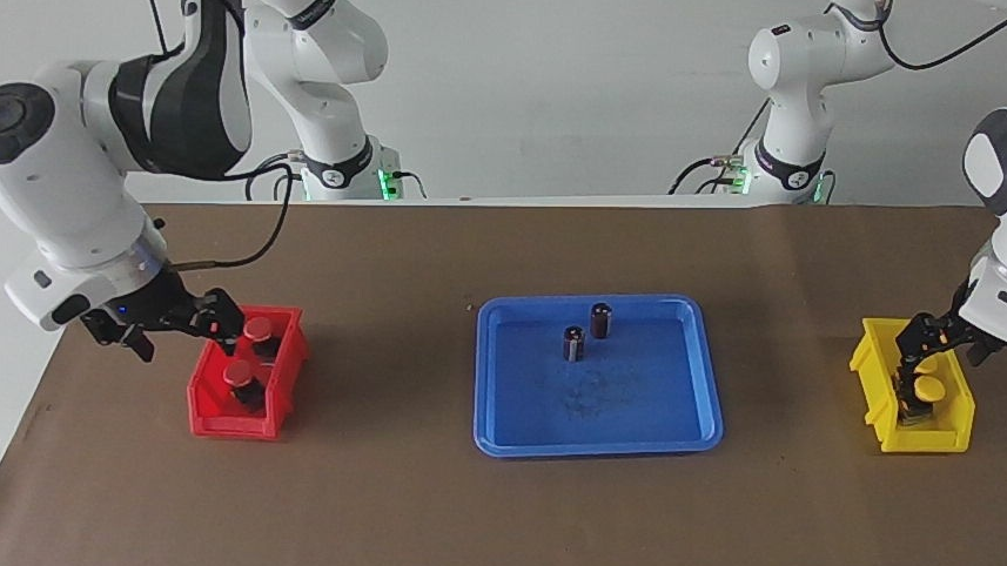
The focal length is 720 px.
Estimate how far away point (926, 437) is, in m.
0.949
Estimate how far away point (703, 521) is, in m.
0.918
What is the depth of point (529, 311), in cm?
109.4
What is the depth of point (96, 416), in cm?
98.8
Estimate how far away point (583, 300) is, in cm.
109.8
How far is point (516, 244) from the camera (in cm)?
119.2
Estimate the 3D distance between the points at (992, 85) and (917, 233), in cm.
89.8
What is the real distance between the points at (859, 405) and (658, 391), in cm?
28.2
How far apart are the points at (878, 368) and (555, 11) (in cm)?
109.8
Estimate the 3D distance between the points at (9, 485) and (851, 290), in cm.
121.5
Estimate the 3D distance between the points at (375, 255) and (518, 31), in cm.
76.8
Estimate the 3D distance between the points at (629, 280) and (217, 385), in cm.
62.0
